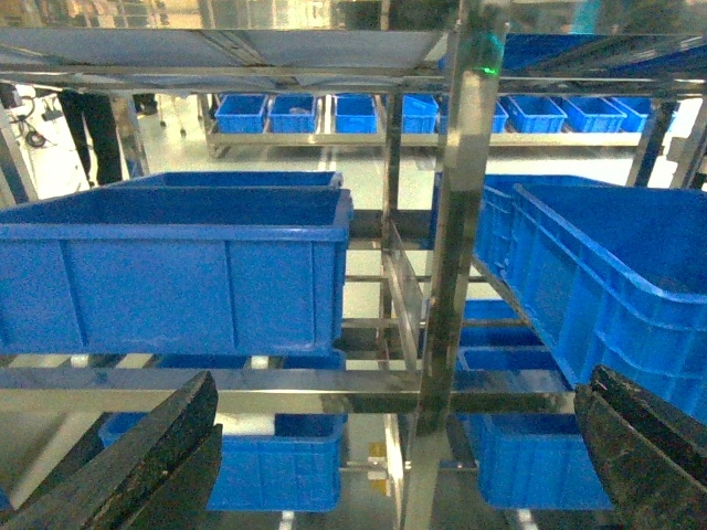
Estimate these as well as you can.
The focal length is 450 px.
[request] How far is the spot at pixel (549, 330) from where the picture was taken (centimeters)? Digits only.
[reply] 59.4
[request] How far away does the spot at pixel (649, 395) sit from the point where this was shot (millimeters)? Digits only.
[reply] 86
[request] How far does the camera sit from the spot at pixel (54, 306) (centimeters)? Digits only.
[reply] 54.2
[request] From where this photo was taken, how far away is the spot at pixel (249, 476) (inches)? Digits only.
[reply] 31.0
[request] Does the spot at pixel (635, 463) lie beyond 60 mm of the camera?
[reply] yes
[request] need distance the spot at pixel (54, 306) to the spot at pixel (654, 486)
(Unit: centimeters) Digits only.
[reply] 63.2
